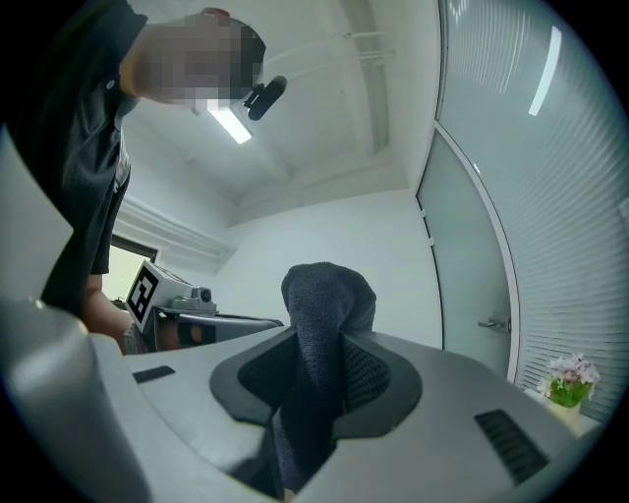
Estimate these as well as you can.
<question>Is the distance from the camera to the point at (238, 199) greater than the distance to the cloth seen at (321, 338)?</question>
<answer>yep</answer>
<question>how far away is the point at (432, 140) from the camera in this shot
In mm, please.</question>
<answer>827 mm</answer>
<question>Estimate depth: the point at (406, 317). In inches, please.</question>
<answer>48.4 in</answer>
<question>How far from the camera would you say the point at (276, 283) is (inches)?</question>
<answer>73.9 in</answer>
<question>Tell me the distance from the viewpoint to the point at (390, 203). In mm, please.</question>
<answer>1604 mm</answer>
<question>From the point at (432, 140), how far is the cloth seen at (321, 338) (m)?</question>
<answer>1.498 m</answer>
